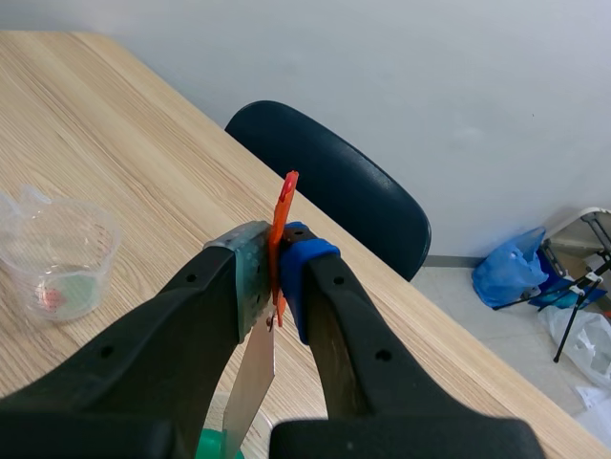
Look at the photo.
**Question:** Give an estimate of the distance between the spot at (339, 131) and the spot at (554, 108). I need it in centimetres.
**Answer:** 78.4

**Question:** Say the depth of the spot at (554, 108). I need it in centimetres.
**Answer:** 128.2

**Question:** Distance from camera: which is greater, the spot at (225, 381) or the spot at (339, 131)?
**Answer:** spot at (339, 131)

